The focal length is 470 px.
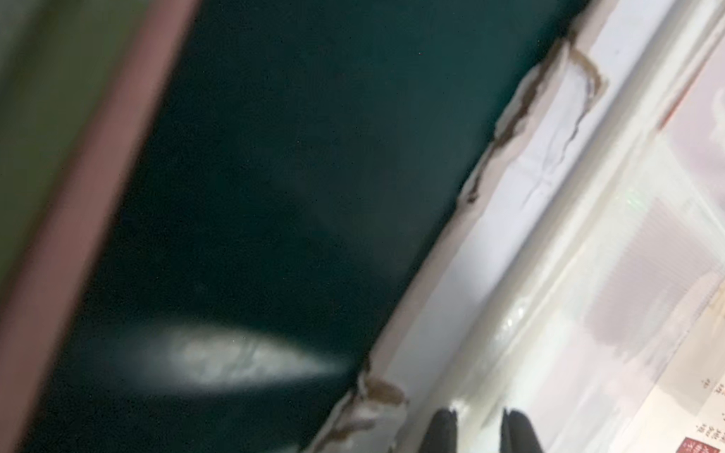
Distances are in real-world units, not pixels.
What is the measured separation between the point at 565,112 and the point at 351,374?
5.6 cm

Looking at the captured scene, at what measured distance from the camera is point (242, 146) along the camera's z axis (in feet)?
0.185

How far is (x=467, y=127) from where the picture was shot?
0.069m

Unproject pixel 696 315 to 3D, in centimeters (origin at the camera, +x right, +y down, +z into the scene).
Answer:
(11.8, 3.1, 14.8)

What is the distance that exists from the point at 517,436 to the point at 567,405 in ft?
0.168

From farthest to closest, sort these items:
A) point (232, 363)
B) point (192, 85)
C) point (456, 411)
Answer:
point (456, 411) → point (232, 363) → point (192, 85)

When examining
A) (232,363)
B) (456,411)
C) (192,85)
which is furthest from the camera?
(456,411)

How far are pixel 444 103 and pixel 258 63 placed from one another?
0.025 m

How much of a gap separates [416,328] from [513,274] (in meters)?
0.021

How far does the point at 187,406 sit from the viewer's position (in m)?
0.071

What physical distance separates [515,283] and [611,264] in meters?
0.032

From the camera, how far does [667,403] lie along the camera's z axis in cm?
17.0

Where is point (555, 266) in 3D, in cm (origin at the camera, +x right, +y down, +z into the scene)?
(3.9, 0.8, 9.0)

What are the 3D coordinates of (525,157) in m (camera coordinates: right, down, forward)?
(0.028, -0.011, 0.076)

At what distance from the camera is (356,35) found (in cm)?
5.5

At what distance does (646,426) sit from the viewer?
169 mm

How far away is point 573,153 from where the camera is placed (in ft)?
0.262

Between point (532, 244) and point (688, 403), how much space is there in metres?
0.152

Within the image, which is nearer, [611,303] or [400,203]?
[400,203]

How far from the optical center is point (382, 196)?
2.69 inches

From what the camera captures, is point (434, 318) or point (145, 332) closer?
point (145, 332)

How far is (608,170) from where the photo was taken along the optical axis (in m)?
0.083

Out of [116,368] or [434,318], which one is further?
[434,318]
